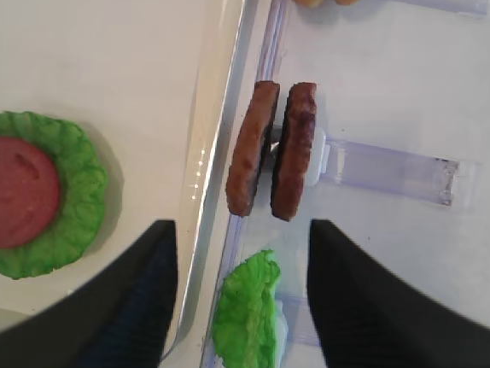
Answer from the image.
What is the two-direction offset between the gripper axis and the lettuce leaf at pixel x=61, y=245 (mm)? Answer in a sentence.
It's 129 mm left and 99 mm down in the gripper's frame.

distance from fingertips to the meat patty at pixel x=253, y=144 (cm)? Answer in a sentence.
Distance from the claw tips to the meat patty at pixel x=253, y=144 is estimated at 11.2 cm.

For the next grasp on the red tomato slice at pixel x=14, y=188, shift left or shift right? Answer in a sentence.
The lateral correction needed for the red tomato slice at pixel x=14, y=188 is to the left.

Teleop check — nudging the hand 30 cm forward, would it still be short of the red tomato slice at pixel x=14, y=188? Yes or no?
No.

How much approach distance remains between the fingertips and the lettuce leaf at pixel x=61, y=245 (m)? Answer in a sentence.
In the gripper's forward direction, the gap from the tips to the lettuce leaf at pixel x=61, y=245 measures 0.155 m.

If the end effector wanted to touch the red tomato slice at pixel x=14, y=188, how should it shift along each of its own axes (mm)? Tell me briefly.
Go 161 mm left, 59 mm down and 166 mm forward.

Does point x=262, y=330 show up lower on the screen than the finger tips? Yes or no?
Yes.

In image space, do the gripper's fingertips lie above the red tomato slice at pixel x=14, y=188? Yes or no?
No.

